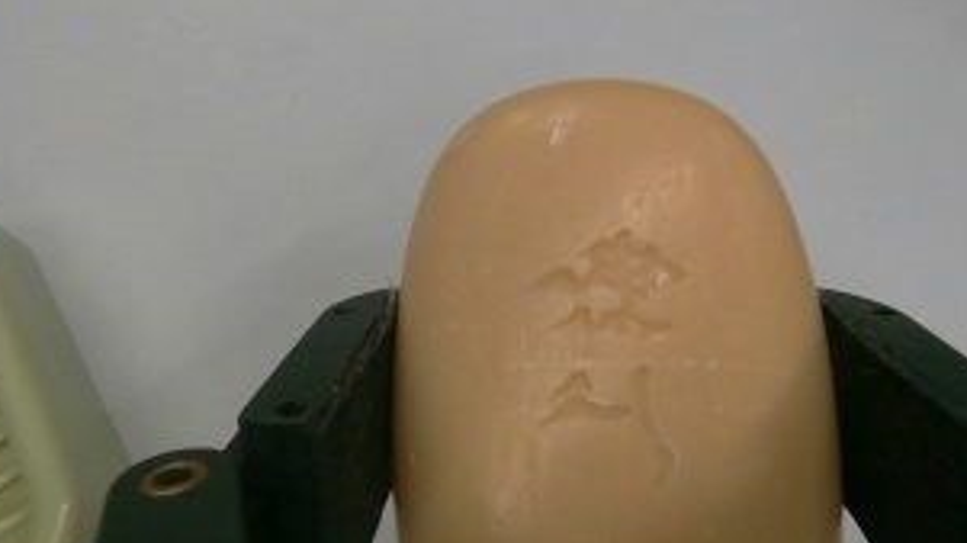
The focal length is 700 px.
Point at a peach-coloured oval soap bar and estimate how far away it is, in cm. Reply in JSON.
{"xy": [618, 435], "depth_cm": 7.1}
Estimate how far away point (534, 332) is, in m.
0.075
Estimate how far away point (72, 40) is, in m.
0.232
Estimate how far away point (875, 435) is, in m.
0.079
